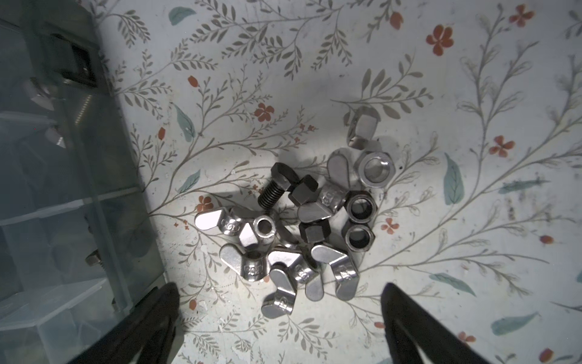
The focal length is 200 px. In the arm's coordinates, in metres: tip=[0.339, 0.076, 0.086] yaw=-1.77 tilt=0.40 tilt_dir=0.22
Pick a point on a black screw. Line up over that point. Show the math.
Black screw: pixel (275, 185)
Going straight down, the gripper lands at: (293, 237)
Offset right in the image ~ -0.013 m
Offset up in the image ~ 0.039 m
Image right, in the arm's axes = (cos(yaw), sin(yaw)) = (cos(-1.77), sin(-1.77)) = (-0.198, -0.980)
Image up, in the arm's axes = (-sin(yaw), cos(yaw)) = (0.980, -0.198)
Move = offset right * image right + offset up * image up = -0.013 * (-0.198, -0.980) + 0.039 * (0.980, -0.198) = (0.041, 0.005) m
Target = tip + move = (0.339, 0.076) + (0.041, 0.005) = (0.380, 0.081) m
Distance to move = sqrt(0.041**2 + 0.005**2) = 0.041 m
Lined up to begin with (within 0.02 m)? 0.041 >= 0.02, so no
